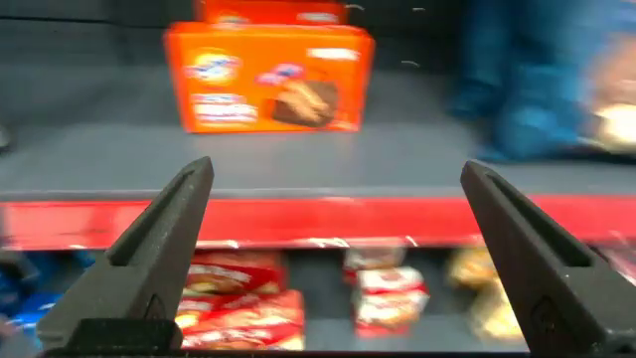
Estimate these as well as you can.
<question>Along the viewing direction, how far away is the point at (238, 68)?</question>
<answer>30.4 centimeters.</answer>
<question>Distance of the orange box located at (267, 79) relative to the point at (108, 330)?</question>
<answer>28.4 centimeters.</answer>
<question>What's the as-the-crow-flies distance from the point at (255, 341) to the point at (147, 84)?</question>
<answer>42.0 centimeters.</answer>
<question>Need the farther of the point at (298, 110) and the point at (147, 84) from the camera.</question>
<answer>The point at (147, 84).</answer>
<question>Tell me by how much the point at (385, 193) is farther from the camera than the point at (610, 301).</question>
<answer>21.4 centimeters.</answer>
